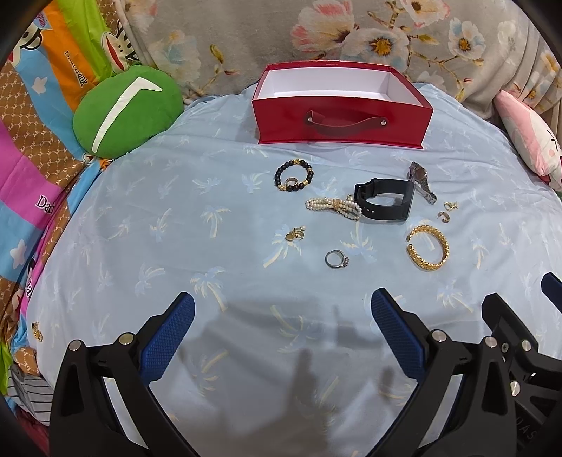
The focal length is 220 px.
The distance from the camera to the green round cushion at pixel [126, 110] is 0.424 meters.
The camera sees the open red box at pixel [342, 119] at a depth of 0.323 meters.
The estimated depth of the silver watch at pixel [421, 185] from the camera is 0.270 meters.
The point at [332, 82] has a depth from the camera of 0.460 meters.
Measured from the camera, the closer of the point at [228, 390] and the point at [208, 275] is the point at [228, 390].
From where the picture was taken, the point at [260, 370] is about 0.157 meters away.
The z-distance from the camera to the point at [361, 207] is 0.243 meters.
